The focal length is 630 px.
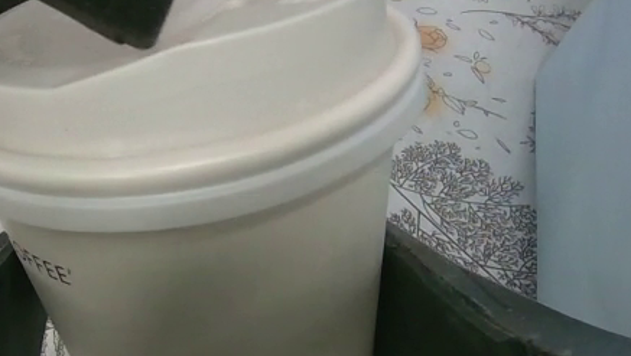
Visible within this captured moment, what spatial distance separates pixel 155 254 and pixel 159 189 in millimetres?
12

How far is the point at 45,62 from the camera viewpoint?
0.279 feet

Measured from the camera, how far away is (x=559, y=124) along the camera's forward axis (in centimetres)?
25.6

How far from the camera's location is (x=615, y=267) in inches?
7.14

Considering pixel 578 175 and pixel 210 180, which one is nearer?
pixel 210 180

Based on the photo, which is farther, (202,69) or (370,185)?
(370,185)

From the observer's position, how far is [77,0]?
0.238 ft

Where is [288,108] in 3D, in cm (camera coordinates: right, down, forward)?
(-0.4, -0.9, 8.4)

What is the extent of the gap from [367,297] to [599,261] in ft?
0.325

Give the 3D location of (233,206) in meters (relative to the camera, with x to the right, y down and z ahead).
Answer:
(-0.011, 0.004, 0.082)

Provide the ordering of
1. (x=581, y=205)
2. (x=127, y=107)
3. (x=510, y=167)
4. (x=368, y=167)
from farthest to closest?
(x=510, y=167), (x=581, y=205), (x=368, y=167), (x=127, y=107)

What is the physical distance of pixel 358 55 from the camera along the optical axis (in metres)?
0.090

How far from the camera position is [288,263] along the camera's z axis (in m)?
0.096

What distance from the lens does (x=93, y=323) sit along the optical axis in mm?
99

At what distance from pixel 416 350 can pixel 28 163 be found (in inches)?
2.88

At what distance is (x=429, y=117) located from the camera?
0.285 meters

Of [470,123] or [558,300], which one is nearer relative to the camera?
[558,300]

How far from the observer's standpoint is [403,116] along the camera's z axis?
0.095 metres

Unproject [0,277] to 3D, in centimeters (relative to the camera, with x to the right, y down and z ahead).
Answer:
(-5.6, 1.8, 10.4)

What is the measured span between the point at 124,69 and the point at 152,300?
3.7 centimetres

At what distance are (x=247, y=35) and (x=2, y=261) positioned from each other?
0.215ft

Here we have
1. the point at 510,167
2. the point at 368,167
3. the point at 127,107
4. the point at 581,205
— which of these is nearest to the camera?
the point at 127,107

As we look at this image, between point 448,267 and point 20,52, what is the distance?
3.19 inches
